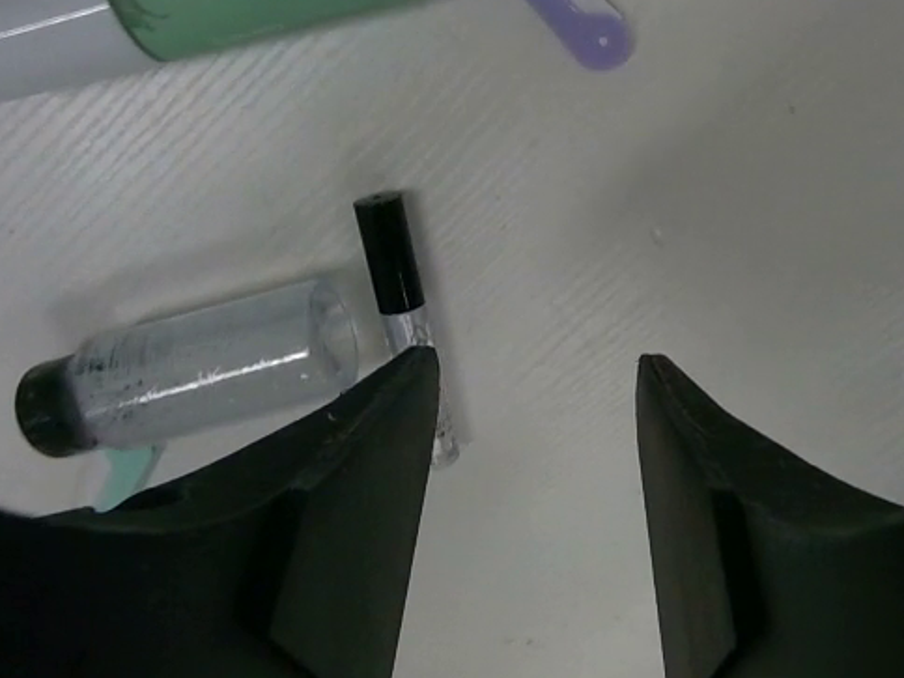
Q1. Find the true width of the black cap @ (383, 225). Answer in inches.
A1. 0.5 inches.

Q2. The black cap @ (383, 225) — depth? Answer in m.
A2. 0.206 meters.

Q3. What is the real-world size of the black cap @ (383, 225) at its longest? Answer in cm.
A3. 3.5 centimeters.

